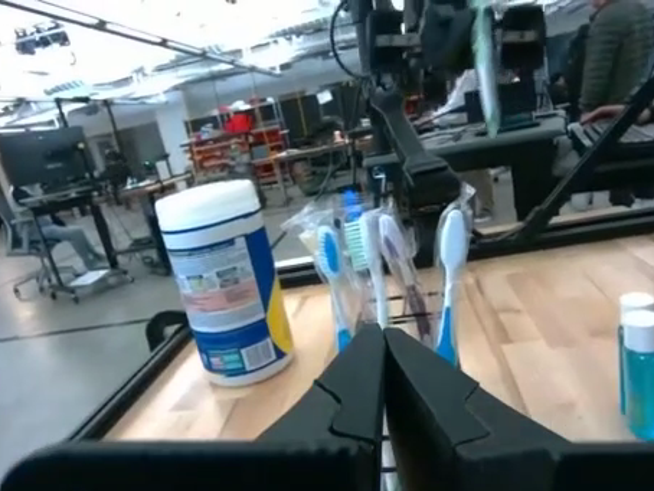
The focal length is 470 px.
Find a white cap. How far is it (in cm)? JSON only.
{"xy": [641, 323], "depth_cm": 30.7}
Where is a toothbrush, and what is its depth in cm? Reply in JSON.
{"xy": [453, 252], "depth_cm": 25.6}
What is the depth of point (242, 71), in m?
4.658
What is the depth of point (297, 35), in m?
4.654
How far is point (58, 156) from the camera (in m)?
3.326
